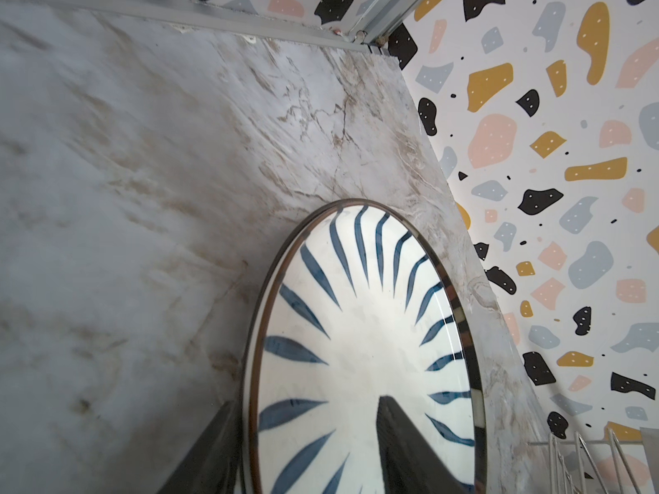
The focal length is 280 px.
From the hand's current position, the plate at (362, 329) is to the right.
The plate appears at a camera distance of 17.1 cm.
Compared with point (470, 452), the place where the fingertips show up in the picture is higher.
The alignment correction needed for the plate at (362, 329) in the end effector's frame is 3.2 cm right and 2.8 cm down.
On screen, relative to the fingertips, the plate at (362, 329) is higher.
